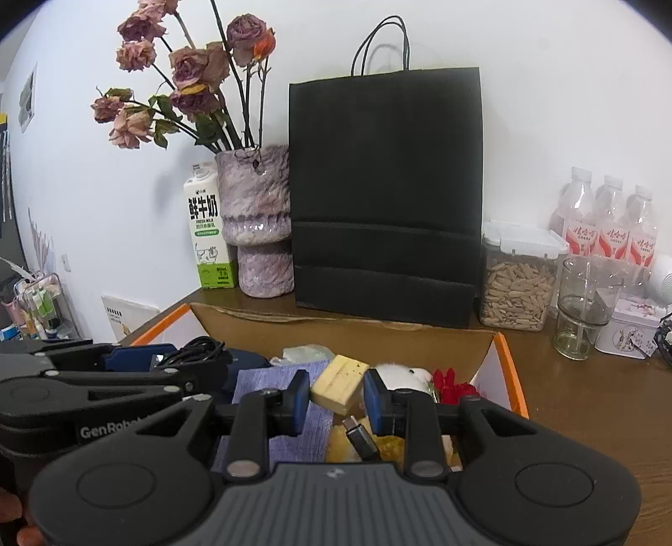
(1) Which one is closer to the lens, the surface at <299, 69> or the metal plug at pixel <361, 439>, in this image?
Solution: The metal plug at pixel <361, 439>
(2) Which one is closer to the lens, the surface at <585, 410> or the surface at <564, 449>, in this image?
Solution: The surface at <564, 449>
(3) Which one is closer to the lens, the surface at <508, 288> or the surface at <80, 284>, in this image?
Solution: The surface at <508, 288>
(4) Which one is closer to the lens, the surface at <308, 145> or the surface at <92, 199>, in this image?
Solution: The surface at <308, 145>
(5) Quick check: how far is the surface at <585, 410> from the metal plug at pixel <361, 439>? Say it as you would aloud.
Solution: Two hundred forty-six millimetres
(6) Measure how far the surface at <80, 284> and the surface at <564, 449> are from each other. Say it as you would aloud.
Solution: One thousand six hundred six millimetres
